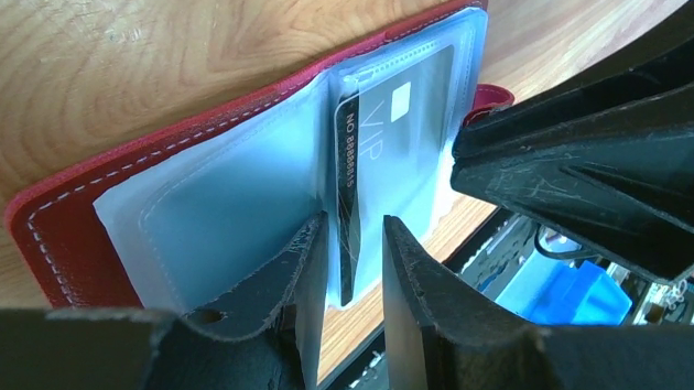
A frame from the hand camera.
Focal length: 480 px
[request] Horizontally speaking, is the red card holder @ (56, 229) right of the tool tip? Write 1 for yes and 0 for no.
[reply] 0
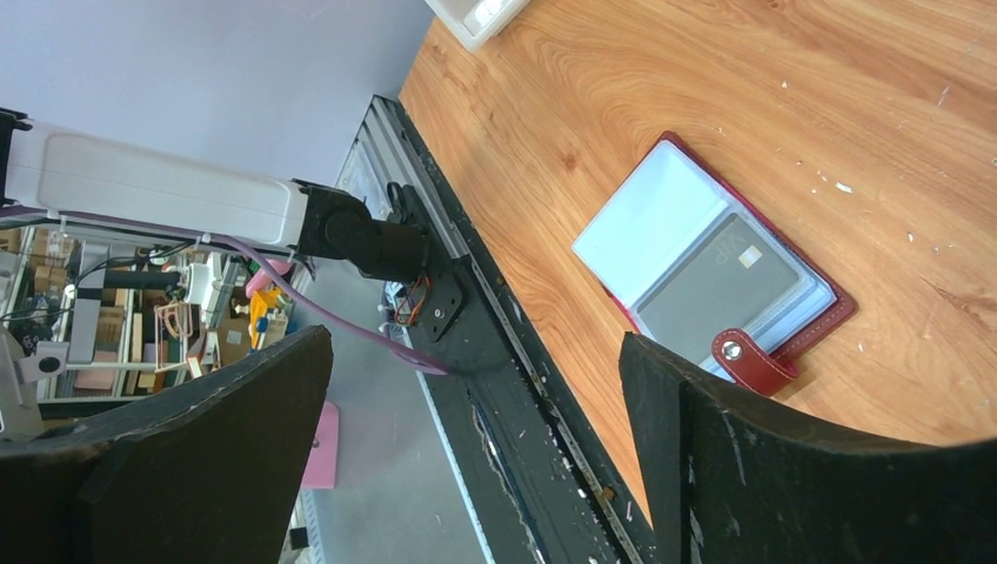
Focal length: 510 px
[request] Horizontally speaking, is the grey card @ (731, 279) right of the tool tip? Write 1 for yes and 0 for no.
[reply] 1
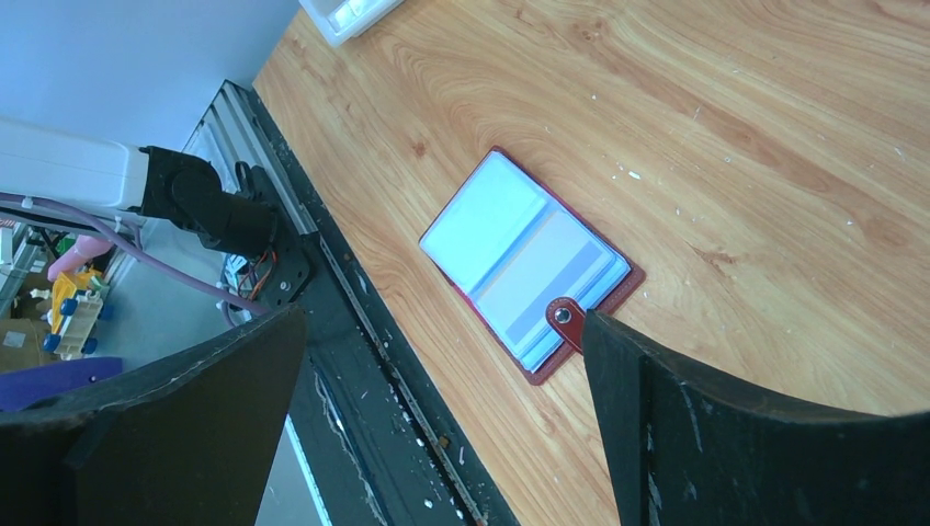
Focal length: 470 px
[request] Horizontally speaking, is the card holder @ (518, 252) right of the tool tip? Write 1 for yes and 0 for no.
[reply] 1
